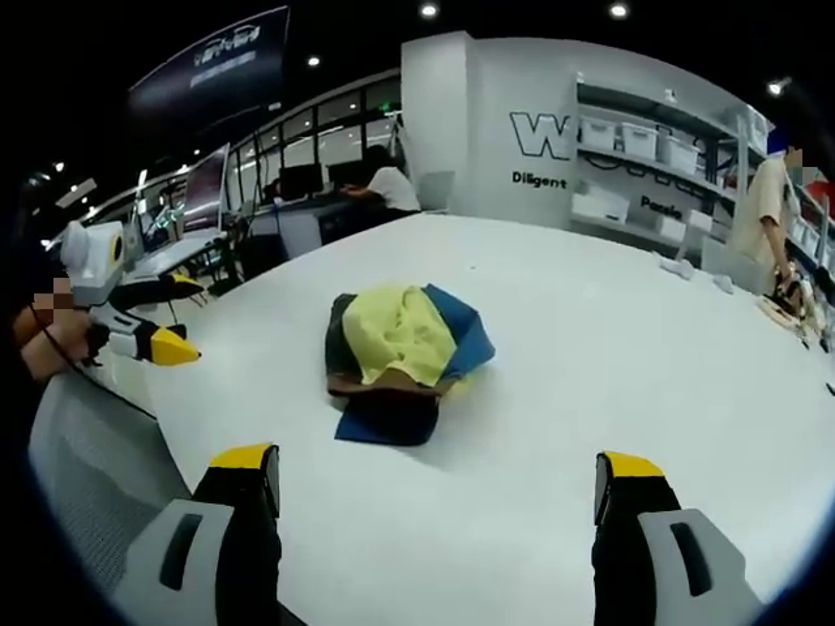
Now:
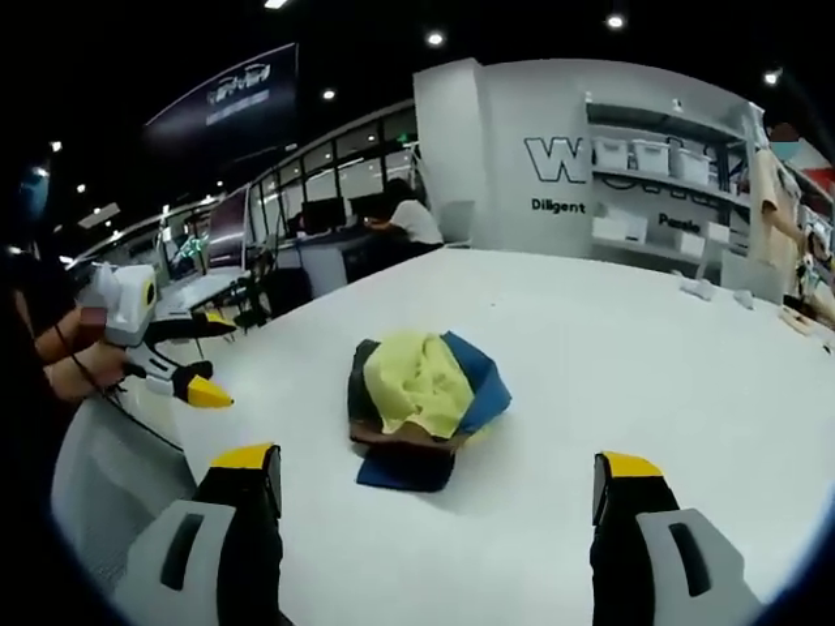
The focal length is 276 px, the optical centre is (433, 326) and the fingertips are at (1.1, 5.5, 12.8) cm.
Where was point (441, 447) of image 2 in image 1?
[426, 394]
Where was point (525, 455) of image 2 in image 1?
[510, 408]
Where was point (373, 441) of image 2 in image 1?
[353, 391]
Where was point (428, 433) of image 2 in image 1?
[412, 379]
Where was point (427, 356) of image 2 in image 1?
[407, 308]
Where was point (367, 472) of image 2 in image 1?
[346, 427]
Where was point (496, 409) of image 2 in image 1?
[481, 358]
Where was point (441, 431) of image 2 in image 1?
[425, 378]
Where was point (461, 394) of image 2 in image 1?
[443, 345]
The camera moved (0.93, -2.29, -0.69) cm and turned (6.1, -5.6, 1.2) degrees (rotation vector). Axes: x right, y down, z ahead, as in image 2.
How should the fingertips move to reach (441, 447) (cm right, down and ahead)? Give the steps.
Match in image 1: (426, 394)
Lens distortion: too large to triangulate
Depth ≈ 19.3 cm
Right of the camera ≈ 0.6 cm
Down from the camera ≈ 9.1 cm
From the fingertips = (right, down, depth) - fingertips = (0.6, 9.1, 19.3) - (1.1, 5.5, 12.8) = (-0.5, 3.6, 6.5) cm
Would closing now pinch that exact spot? no
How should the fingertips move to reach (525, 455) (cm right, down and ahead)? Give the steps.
Match in image 1: (510, 408)
Lens distortion: too large to triangulate
Depth ≈ 23.9 cm
Right of the camera ≈ 9.0 cm
Down from the camera ≈ 12.6 cm
From the fingertips = (right, down, depth) - fingertips = (9.0, 12.6, 23.9) - (1.1, 5.5, 12.8) = (7.9, 7.1, 11.1) cm
Would closing now pinch that exact spot? no
